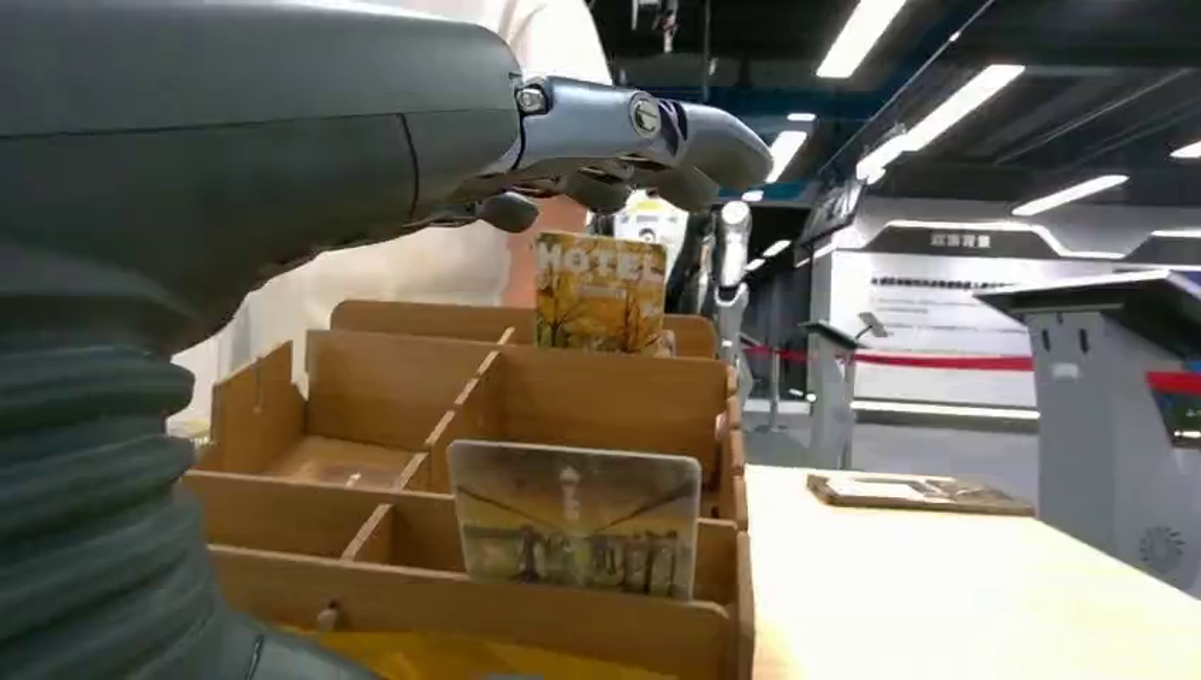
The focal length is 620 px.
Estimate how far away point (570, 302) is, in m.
0.252
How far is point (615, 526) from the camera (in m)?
0.133
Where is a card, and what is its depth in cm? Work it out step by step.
Pixel: (577, 516)
Edges: (455, 506), (698, 529)
Span in the image = sqrt((698 - 455)^2 + (529 - 506)^2) = 244 px
Actual span: about 5.4 cm
Depth = focal length * actual span / span in the image = 620 * 5.4 / 244 = 13.7 cm
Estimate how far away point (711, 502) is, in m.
0.241
